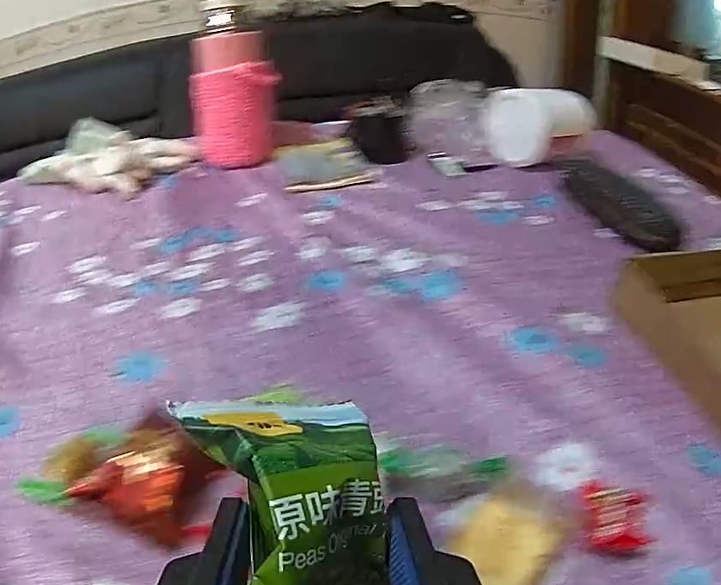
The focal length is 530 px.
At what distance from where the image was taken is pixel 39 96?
1.243 m

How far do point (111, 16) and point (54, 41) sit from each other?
0.197 m

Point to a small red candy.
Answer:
(611,519)

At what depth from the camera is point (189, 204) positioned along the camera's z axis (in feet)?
1.523

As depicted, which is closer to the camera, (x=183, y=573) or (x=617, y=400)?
(x=183, y=573)

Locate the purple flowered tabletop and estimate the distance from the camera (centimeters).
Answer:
(323, 278), 34.3 centimeters

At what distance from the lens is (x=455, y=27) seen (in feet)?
4.901

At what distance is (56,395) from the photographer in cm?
25.4

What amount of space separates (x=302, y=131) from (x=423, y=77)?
102.2cm

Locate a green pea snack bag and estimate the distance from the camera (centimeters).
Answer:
(314, 527), 9.5 centimeters

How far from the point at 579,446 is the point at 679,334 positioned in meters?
0.097

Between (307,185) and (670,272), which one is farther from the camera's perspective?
(307,185)

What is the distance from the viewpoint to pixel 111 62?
1298 millimetres

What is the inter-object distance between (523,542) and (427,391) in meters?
0.099

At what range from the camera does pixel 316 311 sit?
315 millimetres

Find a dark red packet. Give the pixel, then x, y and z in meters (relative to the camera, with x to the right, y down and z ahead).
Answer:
(143, 489), at (-0.082, 0.073, 0.178)

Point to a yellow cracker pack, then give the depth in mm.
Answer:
(504, 545), 175 mm

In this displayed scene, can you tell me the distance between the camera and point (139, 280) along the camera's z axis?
356 millimetres

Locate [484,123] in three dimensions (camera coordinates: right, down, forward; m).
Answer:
(0.140, -0.194, 0.566)

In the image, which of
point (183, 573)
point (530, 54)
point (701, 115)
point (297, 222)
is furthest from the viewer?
point (530, 54)

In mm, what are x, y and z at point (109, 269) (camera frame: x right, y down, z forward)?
(-190, -22, 372)

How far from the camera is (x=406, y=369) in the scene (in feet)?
0.893
